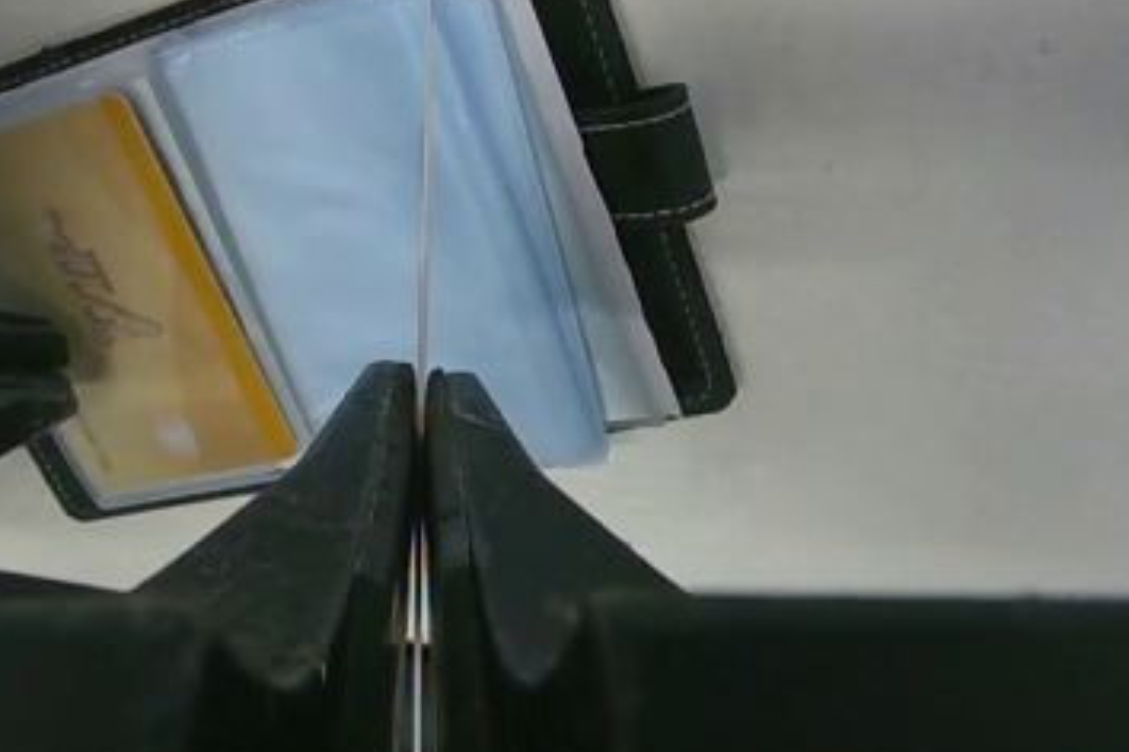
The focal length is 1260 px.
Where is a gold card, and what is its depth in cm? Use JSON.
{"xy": [62, 221], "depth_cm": 25.1}
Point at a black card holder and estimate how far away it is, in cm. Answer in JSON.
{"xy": [645, 148], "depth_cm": 21.0}
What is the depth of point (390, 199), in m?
0.220
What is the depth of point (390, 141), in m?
0.216
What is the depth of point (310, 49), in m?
0.217
